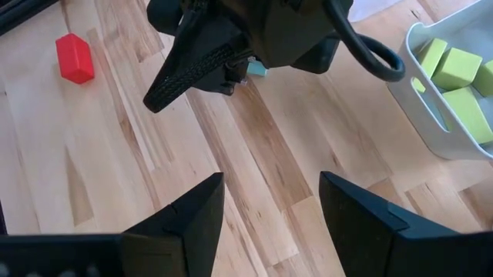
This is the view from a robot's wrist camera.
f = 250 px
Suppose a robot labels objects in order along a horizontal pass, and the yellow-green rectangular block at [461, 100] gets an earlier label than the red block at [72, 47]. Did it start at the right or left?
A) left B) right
B
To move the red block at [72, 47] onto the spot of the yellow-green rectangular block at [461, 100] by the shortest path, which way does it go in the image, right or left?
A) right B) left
A
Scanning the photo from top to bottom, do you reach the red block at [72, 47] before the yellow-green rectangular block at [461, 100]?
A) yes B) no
A
